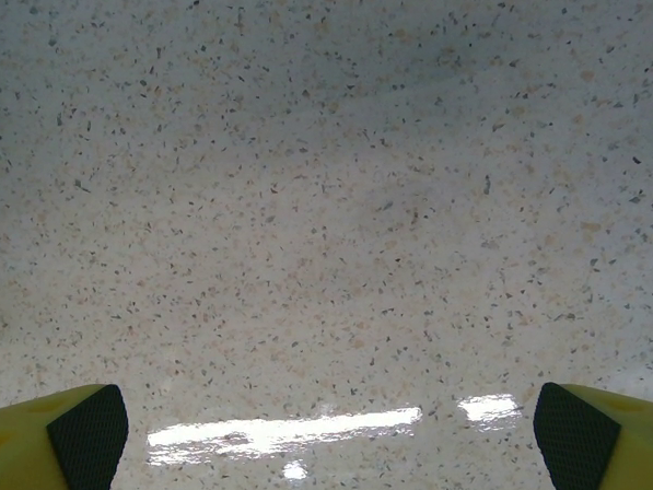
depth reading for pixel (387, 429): 0.197 meters
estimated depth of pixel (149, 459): 0.217 meters
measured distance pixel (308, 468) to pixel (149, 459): 0.084 meters
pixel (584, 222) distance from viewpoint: 0.177 meters
